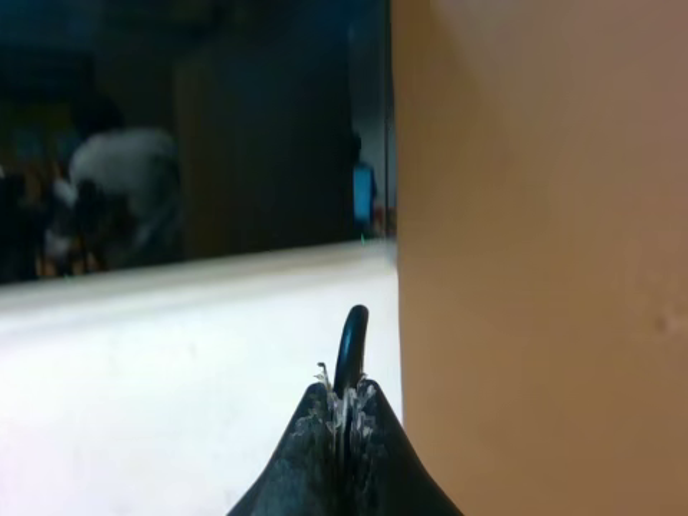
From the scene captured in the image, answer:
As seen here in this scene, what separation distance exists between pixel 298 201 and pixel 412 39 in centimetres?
21.8

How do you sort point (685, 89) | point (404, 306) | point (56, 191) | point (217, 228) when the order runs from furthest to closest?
point (404, 306) > point (217, 228) > point (56, 191) > point (685, 89)

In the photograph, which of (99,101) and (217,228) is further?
(217,228)

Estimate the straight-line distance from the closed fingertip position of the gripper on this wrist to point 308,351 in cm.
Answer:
42.6

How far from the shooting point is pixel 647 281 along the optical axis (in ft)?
1.121

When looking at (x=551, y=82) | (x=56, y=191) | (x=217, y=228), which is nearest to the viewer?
(x=551, y=82)

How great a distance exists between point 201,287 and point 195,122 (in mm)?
177

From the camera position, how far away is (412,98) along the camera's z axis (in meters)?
0.482

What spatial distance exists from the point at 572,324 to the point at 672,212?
0.387 feet

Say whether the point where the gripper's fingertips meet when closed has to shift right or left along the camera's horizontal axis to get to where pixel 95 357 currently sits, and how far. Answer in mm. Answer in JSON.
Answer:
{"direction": "left", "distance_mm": 208}

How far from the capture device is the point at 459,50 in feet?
1.401

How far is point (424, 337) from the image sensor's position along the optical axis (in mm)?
536

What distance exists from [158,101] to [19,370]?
276 millimetres

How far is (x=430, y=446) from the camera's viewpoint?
0.567 m

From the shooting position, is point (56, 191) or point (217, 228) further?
point (217, 228)

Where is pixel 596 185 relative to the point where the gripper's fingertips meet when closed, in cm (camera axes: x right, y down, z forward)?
(19.4, -8.9, 25.9)

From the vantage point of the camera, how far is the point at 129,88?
0.446 metres

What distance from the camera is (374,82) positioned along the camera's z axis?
0.540 m

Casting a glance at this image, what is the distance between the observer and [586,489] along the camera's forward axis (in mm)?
419

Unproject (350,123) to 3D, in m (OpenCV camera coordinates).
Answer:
(0.008, -0.170, 0.588)

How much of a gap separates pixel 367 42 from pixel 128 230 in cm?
33.8

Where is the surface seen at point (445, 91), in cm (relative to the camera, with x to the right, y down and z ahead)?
(9.7, -16.1, 44.9)

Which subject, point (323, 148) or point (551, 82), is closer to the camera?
point (551, 82)

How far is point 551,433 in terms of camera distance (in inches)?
17.03

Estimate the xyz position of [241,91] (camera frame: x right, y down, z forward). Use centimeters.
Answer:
(-11.3, -18.4, 50.7)

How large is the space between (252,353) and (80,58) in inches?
12.79

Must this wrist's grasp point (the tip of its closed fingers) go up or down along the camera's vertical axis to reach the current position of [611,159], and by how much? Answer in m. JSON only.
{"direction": "up", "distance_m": 0.106}
